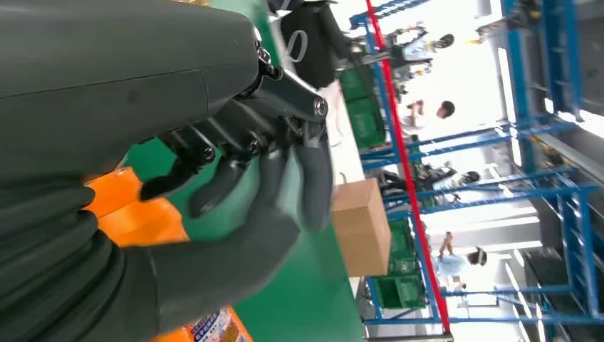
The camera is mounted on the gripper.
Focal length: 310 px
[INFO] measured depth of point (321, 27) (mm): 755
